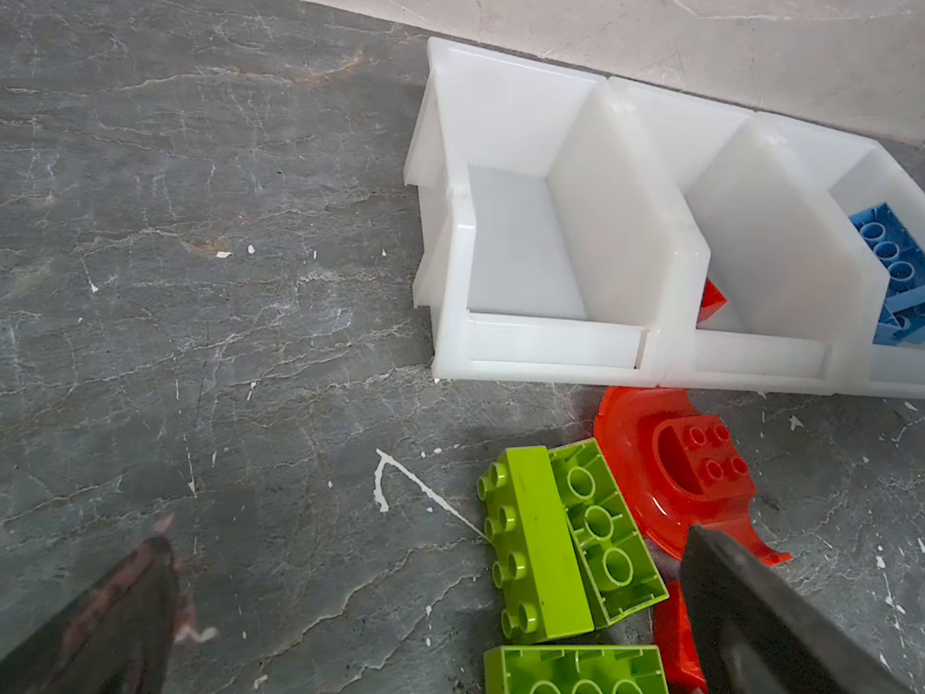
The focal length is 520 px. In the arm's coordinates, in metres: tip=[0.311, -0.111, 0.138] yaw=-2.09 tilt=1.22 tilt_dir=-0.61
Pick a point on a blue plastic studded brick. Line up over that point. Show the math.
Blue plastic studded brick: at (916, 283)
Going straight down, the gripper lands at: (343, 685)
Gap right in the image ≈ 0.339 m
Gap up in the image ≈ 0.197 m
Image right, in the arm's axes = (cos(yaw), sin(yaw)) = (cos(-2.09), sin(-2.09)) = (-0.496, -0.868)
Image up, in the arm's axes = (-sin(yaw), cos(yaw)) = (0.868, -0.496)
Move = gap right × image right + gap up × image up = 0.339 × (-0.496, -0.868) + 0.197 × (0.868, -0.496) = (0.003, -0.392) m
New position = tip + move = (0.311, -0.111) + (0.003, -0.392) = (0.314, -0.503) m
Length of the move = √(0.003² + (-0.392)²) = 0.392 m
Lined up to begin with (within 0.02 m)? 0.392 ≥ 0.02, so no
